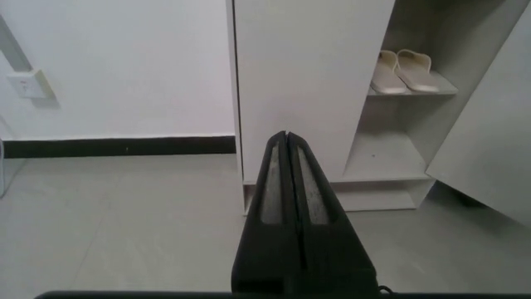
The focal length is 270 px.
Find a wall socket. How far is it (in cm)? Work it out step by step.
Pixel: (30, 84)
Endpoints: (31, 71), (31, 98)
Span in the image = 98 − 71 = 27 px
Actual span ≈ 8.5 cm
Depth = focal length × actual span ÷ span in the image = 270 × 8.5 ÷ 27 = 85.0 cm
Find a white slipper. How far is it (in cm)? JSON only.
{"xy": [413, 67], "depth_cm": 72.4}
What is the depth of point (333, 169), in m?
0.731
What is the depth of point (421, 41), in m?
0.817
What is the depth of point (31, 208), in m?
0.862
